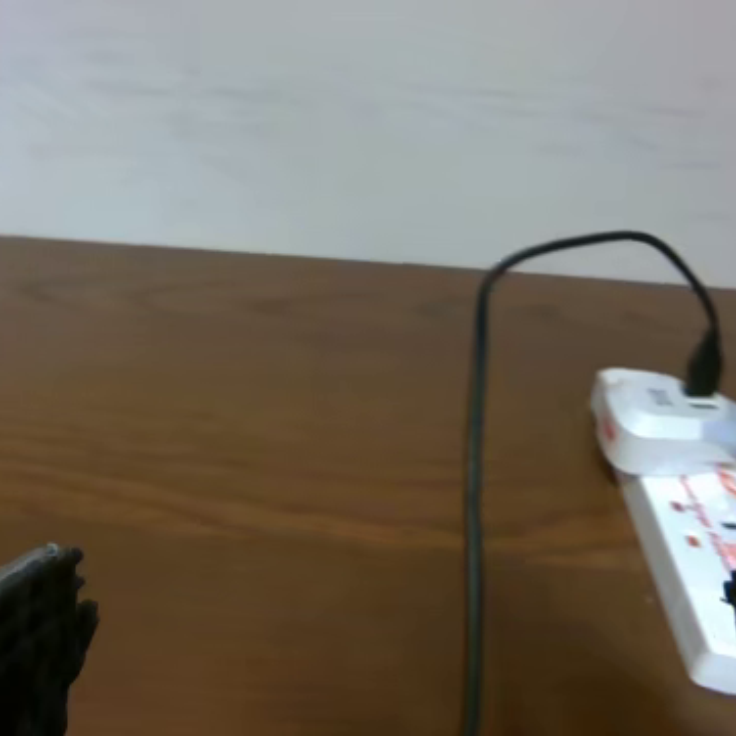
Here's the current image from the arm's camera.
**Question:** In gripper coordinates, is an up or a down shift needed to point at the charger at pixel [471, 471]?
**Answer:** down

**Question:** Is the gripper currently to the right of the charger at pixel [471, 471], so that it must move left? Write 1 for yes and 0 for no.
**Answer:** 0

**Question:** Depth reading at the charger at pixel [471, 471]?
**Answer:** approximately 37.4 cm

